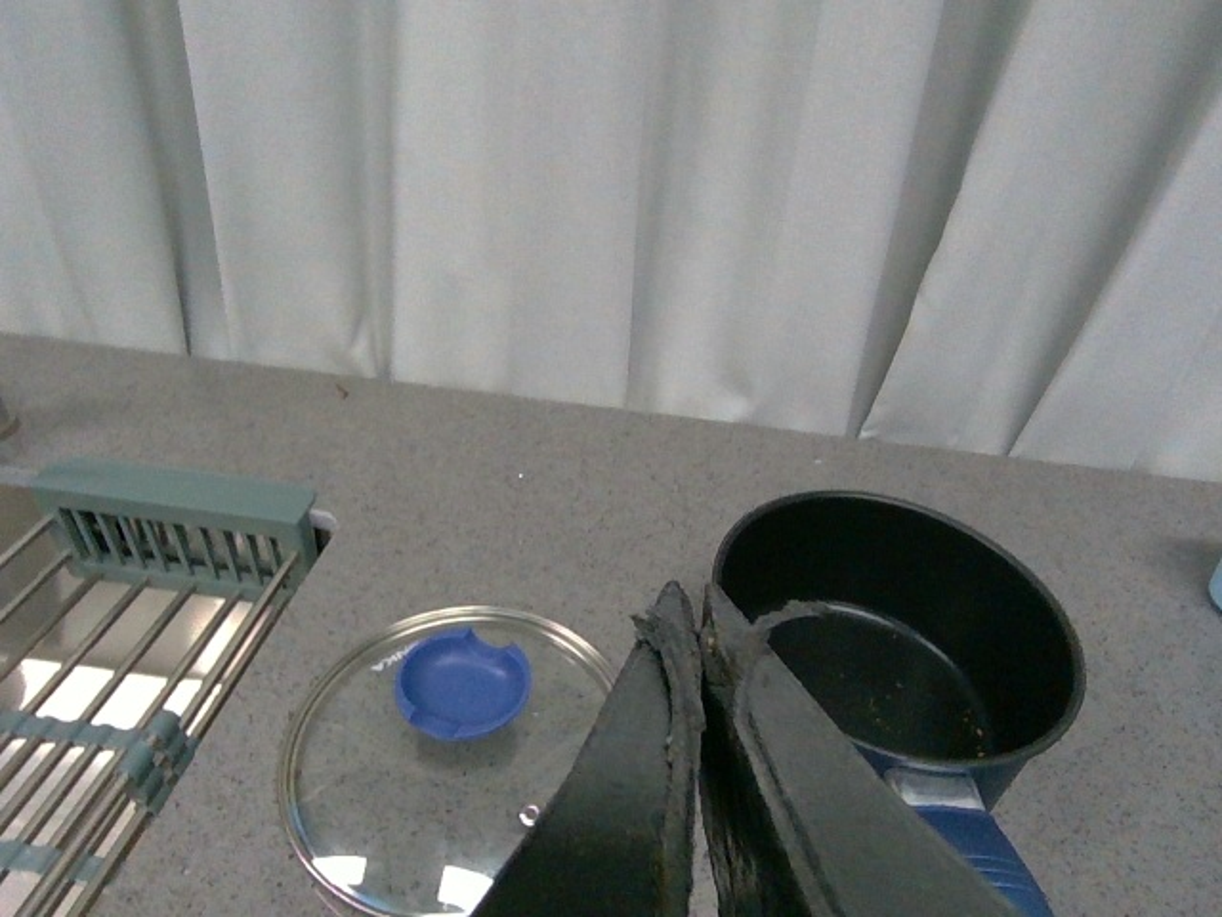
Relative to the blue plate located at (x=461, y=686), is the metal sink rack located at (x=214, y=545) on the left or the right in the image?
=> left
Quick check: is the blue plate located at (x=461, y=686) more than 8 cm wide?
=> No.
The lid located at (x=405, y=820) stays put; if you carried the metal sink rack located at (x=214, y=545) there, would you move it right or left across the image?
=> right
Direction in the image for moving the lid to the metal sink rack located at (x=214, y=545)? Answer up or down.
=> up
